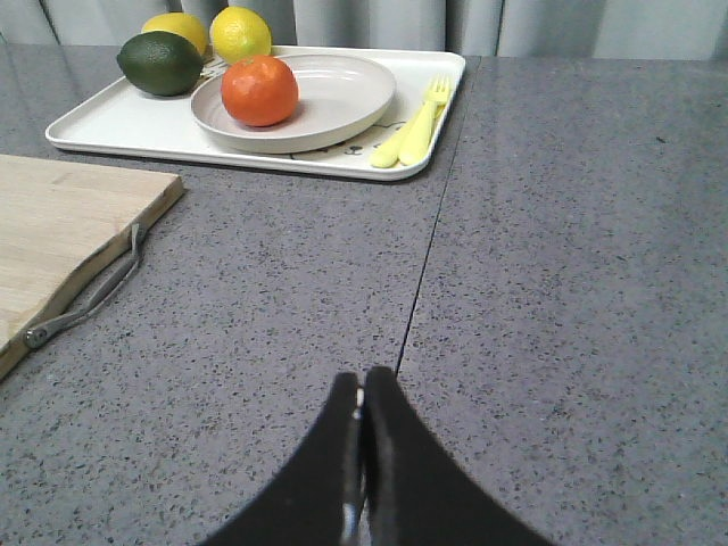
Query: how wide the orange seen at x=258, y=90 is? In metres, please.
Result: 0.070 meters.
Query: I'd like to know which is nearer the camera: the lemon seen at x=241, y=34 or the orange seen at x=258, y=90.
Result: The orange.
